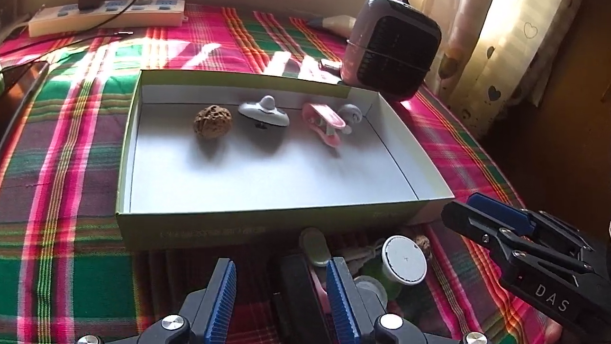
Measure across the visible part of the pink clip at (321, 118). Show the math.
True size ≈ 4.4 cm
Edges: (305, 103), (339, 136)
Size in the image = √((339 - 305)² + (136 - 103)²) = 47 px
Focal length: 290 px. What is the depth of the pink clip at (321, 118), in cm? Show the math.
Distance from the camera = focal length · true size / size in the image = 290 · 4.4 / 47 = 27.1 cm
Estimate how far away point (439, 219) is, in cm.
24.6
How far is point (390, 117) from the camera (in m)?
0.28
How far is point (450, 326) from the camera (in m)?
0.17
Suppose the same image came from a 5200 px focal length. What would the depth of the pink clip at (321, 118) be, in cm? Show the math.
Distance from the camera = focal length · true size / size in the image = 5200 · 4.4 / 47 = 486.8 cm
